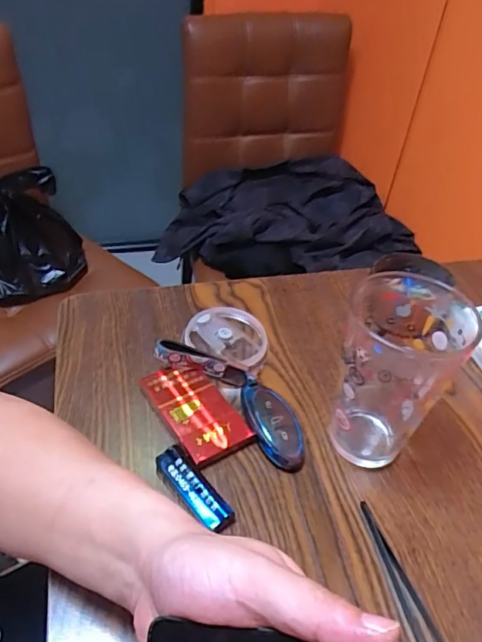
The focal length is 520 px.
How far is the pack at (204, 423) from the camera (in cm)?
44.7
